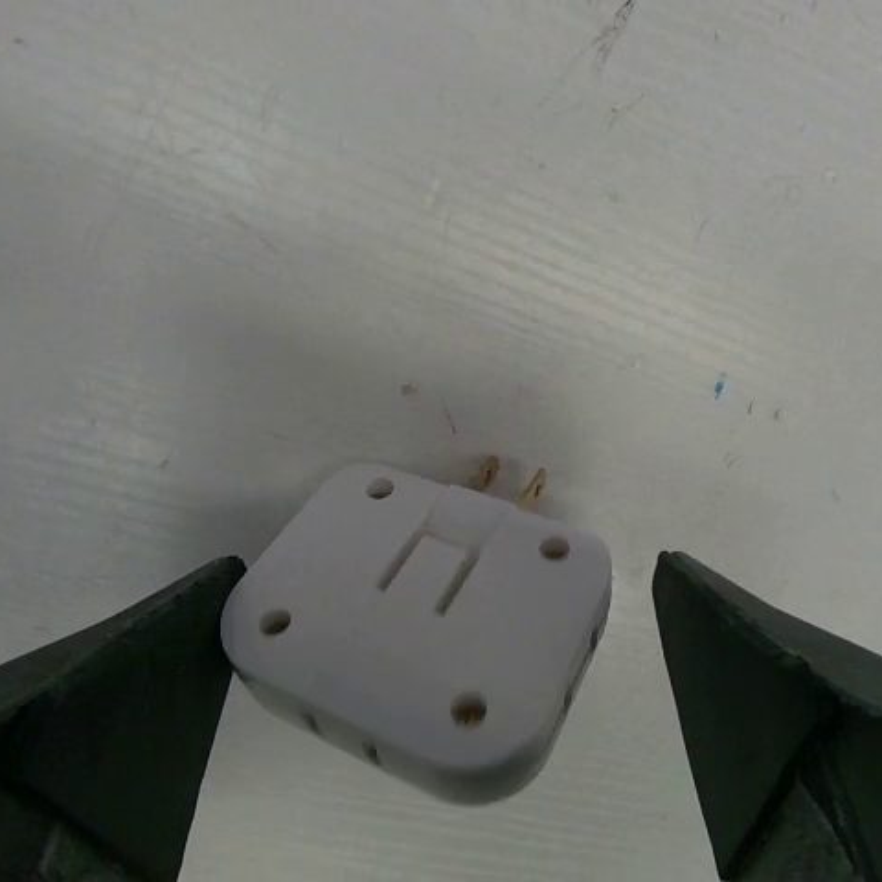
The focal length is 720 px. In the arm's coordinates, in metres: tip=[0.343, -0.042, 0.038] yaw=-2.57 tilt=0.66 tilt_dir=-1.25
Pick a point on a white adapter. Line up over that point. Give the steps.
White adapter: at (427, 627)
Going straight down, the gripper lands at: (452, 565)
Gap right in the picture ≈ -0.009 m
Gap up in the picture ≈ 0.000 m
Picture right, in the arm's axes = (cos(yaw), sin(yaw)) = (cos(-2.57), sin(-2.57)) = (-0.841, -0.541)
Picture up, in the arm's axes = (-sin(yaw), cos(yaw)) = (0.541, -0.841)
Move = gap right × picture right + gap up × picture up = -0.009 × (-0.841, -0.541) + 0.000 × (0.541, -0.841) = (0.008, 0.005) m
Target = tip + move = (0.343, -0.042) + (0.008, 0.005) = (0.351, -0.037) m
Distance to move = √(0.008² + 0.005²) = 0.009 m
Lined up before the move (within 0.02 m)? 0.009 < 0.02, so yes
